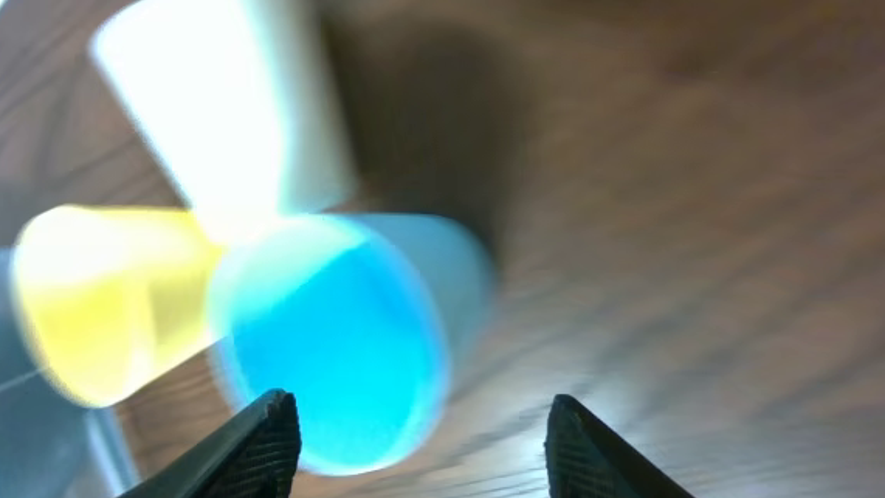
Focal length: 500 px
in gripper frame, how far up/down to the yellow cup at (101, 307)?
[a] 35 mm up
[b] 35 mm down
b
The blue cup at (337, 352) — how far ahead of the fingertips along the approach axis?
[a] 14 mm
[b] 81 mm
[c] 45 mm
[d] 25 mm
b
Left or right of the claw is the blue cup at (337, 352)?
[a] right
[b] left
b
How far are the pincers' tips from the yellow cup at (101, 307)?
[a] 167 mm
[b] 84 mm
a
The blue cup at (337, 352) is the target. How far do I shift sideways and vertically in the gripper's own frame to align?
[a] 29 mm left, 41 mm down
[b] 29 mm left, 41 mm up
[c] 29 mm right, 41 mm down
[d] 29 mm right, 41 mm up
a
